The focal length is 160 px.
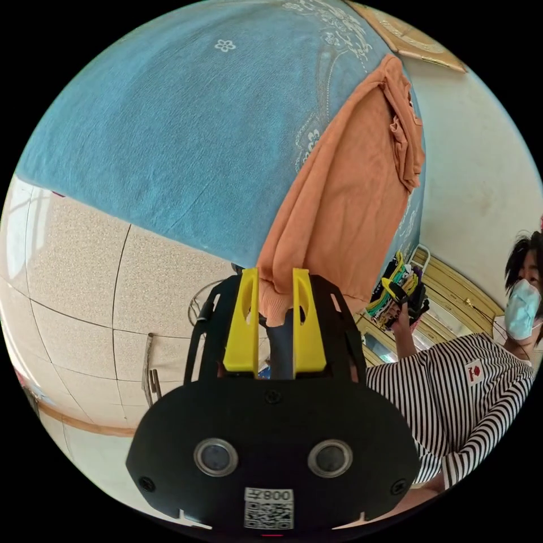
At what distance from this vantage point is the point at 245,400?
4.6 cm

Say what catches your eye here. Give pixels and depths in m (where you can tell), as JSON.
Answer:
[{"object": "brown long-sleeve shirt", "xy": [350, 192], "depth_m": 0.277}, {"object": "blue patterned bed cover", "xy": [169, 125]}]

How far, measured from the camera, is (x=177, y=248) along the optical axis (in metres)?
0.74

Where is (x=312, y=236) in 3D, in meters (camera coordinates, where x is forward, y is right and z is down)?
(0.266, 0.068, -0.069)

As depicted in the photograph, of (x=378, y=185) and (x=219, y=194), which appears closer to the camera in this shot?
(x=219, y=194)

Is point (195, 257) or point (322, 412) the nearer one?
point (322, 412)

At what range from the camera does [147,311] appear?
0.80m

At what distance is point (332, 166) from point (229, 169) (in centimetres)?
18.3

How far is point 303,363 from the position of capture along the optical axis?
0.06 m

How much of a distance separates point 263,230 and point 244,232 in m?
0.03

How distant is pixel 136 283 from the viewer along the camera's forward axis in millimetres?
685

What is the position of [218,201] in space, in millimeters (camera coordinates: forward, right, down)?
(165, -64, -86)

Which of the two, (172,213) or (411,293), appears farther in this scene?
(411,293)

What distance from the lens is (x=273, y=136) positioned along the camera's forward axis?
15.4 cm

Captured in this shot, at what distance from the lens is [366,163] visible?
0.882ft

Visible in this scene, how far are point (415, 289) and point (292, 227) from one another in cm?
104.4

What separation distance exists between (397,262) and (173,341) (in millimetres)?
1760

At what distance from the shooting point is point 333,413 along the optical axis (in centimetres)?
4.1
